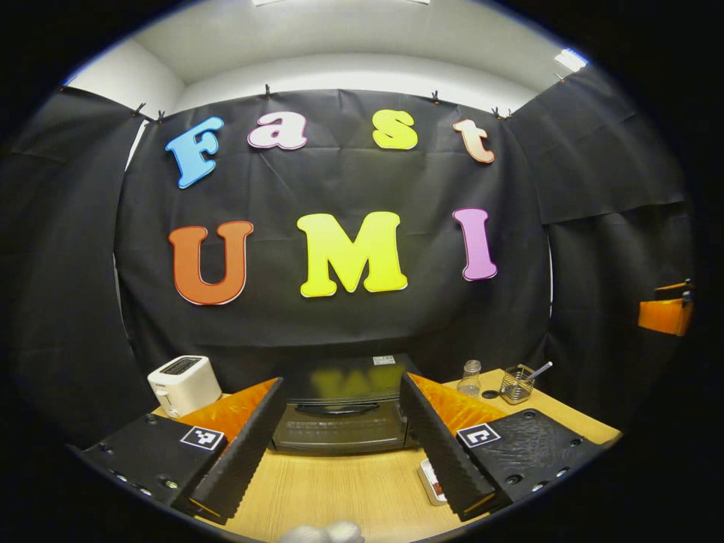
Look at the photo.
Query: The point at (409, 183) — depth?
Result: Estimated at 0.778 m.
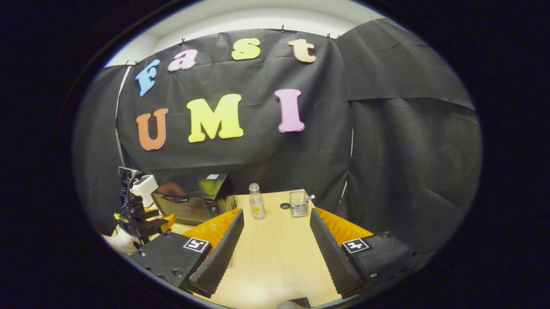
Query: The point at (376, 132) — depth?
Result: Estimated at 0.613 m.
